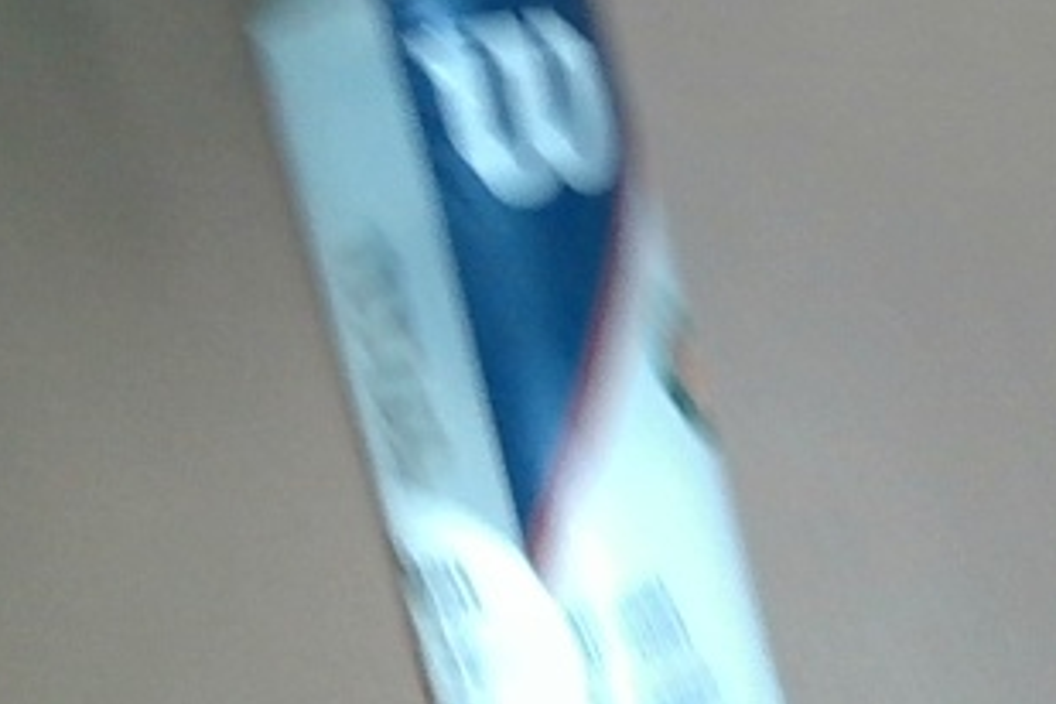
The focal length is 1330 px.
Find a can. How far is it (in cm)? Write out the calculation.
Position in the image: (483, 220)
Edges: (378, 494), (698, 405)
Span in the image = sqrt((698 - 378)^2 + (494 - 405)^2) = 332 px
Actual span: about 6.9 cm
Distance = focal length * actual span / span in the image = 1330 * 6.9 / 332 = 27.6 cm
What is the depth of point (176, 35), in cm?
31.1
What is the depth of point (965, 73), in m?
0.342
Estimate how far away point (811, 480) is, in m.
0.338
